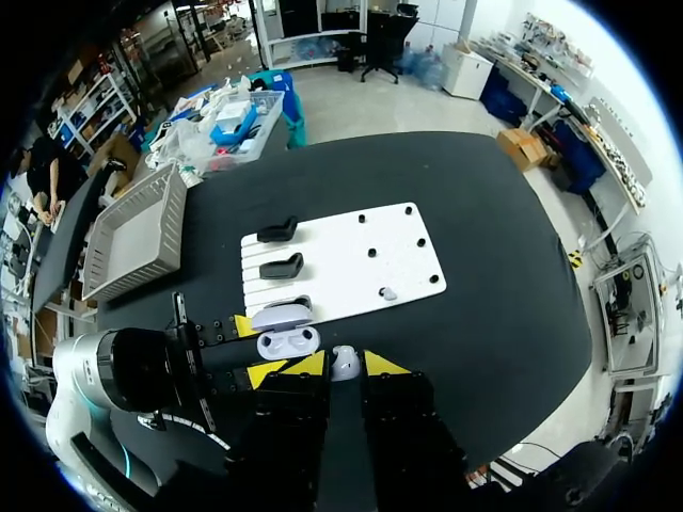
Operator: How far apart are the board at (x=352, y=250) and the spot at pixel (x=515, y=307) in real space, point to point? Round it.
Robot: 31 centimeters.
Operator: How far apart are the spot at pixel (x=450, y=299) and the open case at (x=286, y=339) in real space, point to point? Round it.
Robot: 26 centimeters.
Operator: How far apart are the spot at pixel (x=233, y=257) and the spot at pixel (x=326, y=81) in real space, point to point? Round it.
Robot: 260 centimeters.
